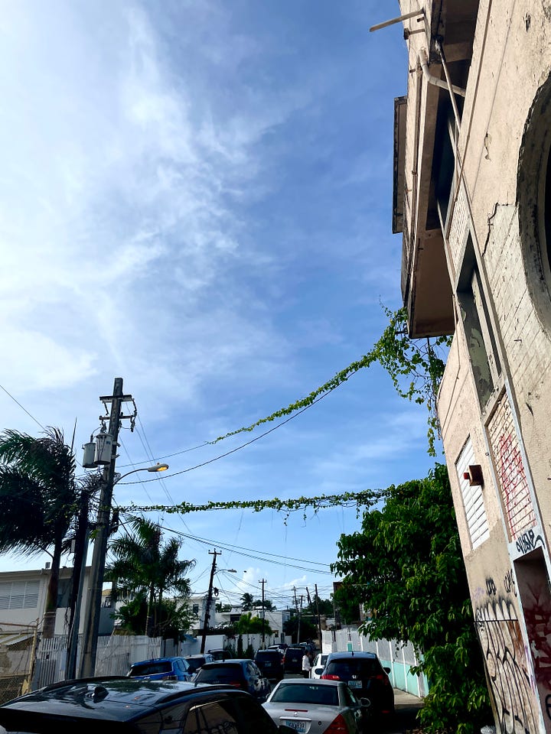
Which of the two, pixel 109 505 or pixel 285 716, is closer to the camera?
pixel 285 716

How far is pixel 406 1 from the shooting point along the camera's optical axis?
7.22m

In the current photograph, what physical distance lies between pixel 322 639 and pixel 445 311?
41085 millimetres

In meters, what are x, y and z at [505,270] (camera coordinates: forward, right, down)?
(4.73, 1.90, -0.80)

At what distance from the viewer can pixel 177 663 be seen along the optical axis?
49.9ft

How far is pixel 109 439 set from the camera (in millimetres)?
17031

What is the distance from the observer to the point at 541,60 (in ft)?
12.0

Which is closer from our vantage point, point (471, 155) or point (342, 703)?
point (471, 155)

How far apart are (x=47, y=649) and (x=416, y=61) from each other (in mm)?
17173

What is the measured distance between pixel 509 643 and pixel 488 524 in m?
1.24

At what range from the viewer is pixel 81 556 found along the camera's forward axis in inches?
695

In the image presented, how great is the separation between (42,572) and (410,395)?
28.3 m

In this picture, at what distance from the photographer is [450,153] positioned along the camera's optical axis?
7141mm

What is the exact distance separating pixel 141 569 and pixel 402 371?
25035 millimetres

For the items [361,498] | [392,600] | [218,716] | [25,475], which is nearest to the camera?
[218,716]

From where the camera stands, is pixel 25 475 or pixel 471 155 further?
pixel 25 475

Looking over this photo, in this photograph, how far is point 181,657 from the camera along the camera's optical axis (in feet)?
53.5

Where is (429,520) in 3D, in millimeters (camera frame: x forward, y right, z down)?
(11164, 3010, 2995)

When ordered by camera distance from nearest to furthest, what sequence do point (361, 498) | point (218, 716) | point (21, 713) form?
point (21, 713) < point (218, 716) < point (361, 498)

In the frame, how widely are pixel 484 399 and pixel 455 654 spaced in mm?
5091

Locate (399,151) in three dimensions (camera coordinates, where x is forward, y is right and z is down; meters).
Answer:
(8.88, 1.92, -3.36)

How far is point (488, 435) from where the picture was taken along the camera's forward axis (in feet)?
19.7

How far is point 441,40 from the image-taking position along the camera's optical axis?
5.71 meters
